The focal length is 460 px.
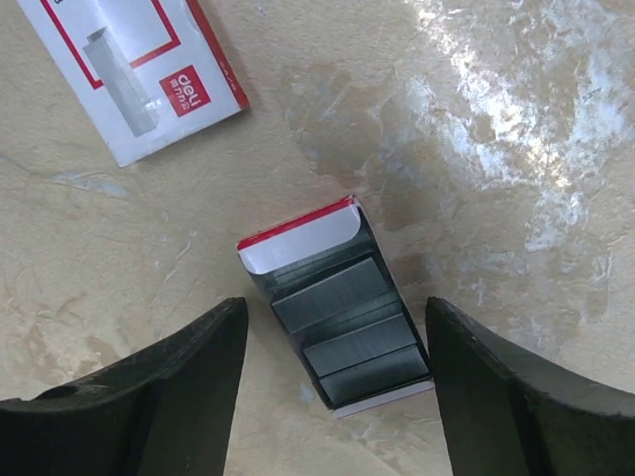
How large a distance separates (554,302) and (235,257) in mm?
106

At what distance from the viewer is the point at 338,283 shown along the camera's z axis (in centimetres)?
13.9

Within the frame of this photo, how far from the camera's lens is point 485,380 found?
84 mm

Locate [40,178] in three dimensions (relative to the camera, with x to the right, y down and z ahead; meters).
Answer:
(-0.086, -0.018, 0.145)

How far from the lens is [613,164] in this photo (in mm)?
128

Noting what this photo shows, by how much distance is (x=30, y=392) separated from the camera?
179 millimetres

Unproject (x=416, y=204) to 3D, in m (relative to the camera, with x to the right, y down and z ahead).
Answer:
(0.030, -0.010, 0.138)

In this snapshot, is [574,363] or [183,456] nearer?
[183,456]

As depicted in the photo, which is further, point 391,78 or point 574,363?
point 574,363

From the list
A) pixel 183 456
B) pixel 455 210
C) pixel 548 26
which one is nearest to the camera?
pixel 183 456

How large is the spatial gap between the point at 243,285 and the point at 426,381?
6.9 centimetres

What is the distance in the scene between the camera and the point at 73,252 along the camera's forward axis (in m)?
0.154

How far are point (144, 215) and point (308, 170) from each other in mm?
54

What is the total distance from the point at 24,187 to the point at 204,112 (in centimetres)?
6.9

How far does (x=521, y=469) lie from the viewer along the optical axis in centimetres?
6.6

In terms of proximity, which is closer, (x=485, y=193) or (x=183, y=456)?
(x=183, y=456)

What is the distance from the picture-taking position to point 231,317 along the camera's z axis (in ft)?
0.423

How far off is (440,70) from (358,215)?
0.148 ft

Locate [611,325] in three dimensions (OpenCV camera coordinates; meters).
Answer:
(0.099, 0.029, 0.147)

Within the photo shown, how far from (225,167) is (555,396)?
0.349 feet

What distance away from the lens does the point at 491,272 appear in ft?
0.471

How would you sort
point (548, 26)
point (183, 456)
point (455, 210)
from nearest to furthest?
point (183, 456) → point (548, 26) → point (455, 210)

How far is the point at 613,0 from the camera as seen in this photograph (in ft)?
0.372
